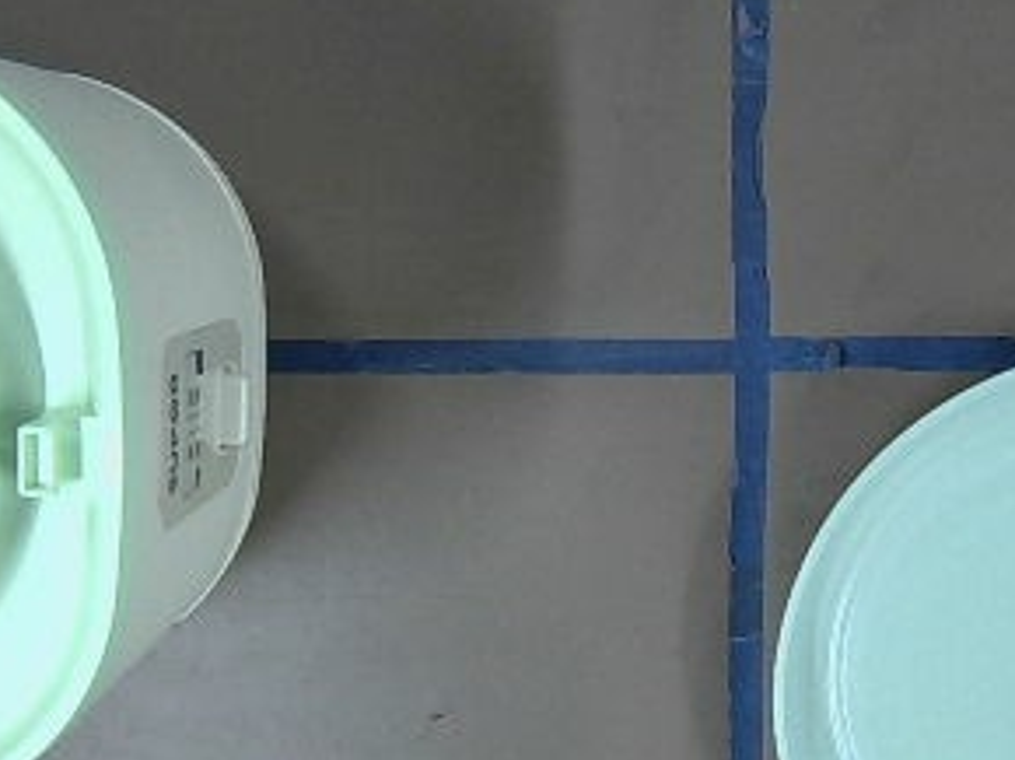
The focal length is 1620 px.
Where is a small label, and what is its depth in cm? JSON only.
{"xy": [201, 355], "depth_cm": 37.4}
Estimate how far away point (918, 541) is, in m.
0.462
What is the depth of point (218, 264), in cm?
39.6
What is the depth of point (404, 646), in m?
0.486
